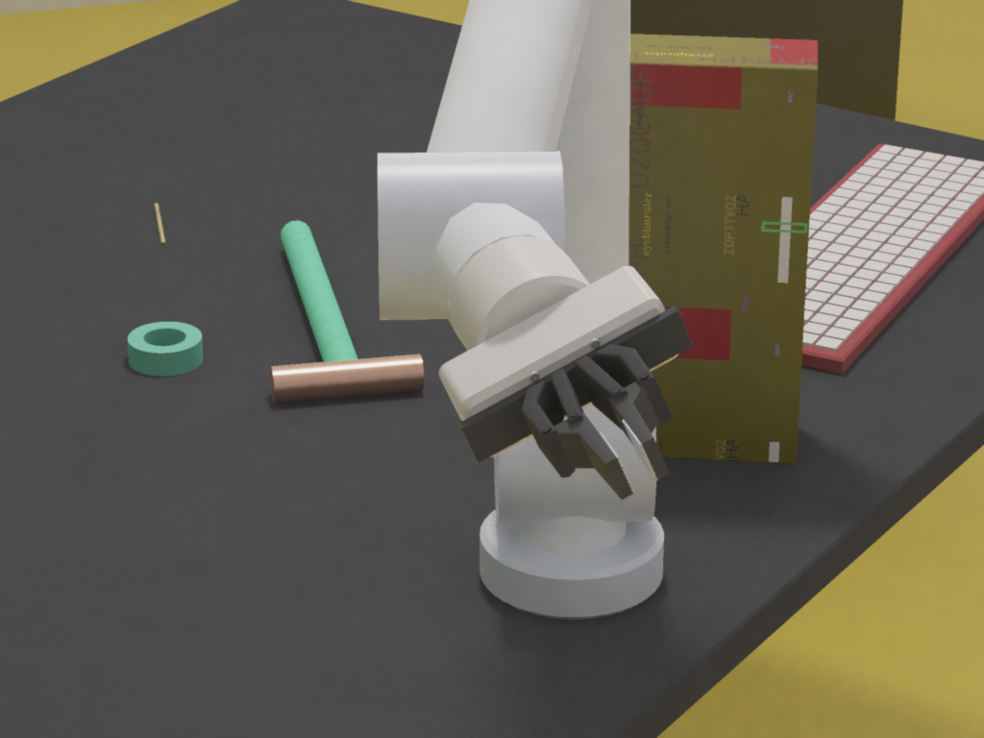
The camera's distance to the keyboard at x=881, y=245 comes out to 2.33 m.
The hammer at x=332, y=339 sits 2.14 m from the camera.
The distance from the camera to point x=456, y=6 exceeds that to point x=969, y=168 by 2.88 m.
